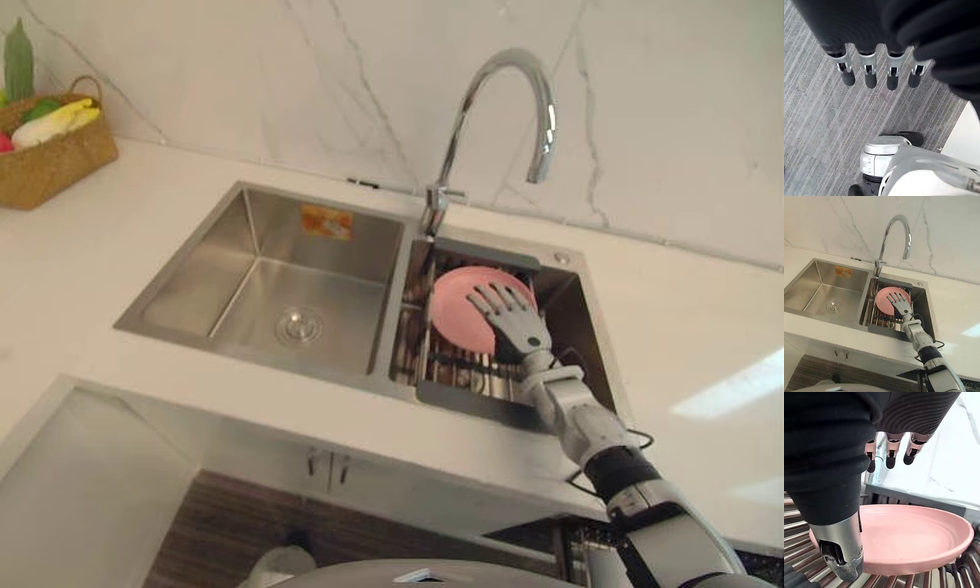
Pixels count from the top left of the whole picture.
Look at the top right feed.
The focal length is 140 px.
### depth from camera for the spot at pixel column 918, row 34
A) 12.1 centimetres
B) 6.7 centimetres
B

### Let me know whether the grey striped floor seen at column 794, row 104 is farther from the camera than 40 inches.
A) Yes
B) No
B

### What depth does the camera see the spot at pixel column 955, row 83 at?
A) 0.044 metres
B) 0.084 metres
B

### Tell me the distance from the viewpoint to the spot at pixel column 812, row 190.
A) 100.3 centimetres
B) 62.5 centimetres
B

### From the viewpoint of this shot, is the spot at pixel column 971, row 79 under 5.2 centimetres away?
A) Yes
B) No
B

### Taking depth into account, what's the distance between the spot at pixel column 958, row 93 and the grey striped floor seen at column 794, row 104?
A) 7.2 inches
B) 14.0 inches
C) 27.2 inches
C

